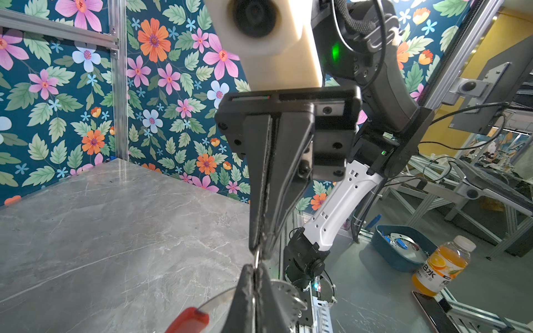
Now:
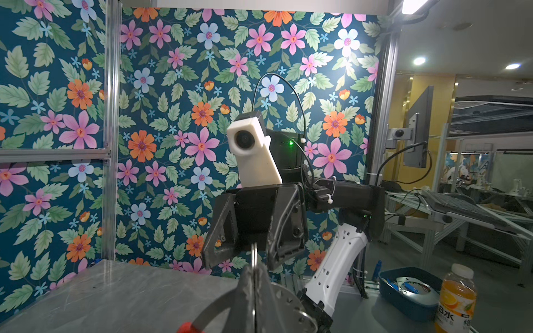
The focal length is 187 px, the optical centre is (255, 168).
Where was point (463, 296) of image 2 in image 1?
[453, 263]
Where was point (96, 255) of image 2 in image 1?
[110, 153]
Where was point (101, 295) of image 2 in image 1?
[117, 189]
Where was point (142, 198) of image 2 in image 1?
[154, 105]
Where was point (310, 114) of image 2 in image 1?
hidden
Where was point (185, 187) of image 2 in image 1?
[200, 102]
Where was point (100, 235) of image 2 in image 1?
[112, 134]
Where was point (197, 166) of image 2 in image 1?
[216, 79]
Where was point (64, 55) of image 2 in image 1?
out of view
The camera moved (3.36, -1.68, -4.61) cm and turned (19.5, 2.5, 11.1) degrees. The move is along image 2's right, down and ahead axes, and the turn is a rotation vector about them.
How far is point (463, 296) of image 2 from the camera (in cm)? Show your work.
In image 1: (453, 263)
Lens distortion: small, but non-square pixels can throw off triangulation
Estimated depth ≈ 49.9 cm
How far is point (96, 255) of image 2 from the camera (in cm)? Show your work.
In image 1: (110, 153)
Lens distortion: small
Without the rotation = (110, 153) rotated by (-19.5, -2.5, -11.1) degrees = (93, 251)
Parallax in y = 251 - 255 = -4 px, too small to triangulate
Estimated depth ≈ 73.9 cm
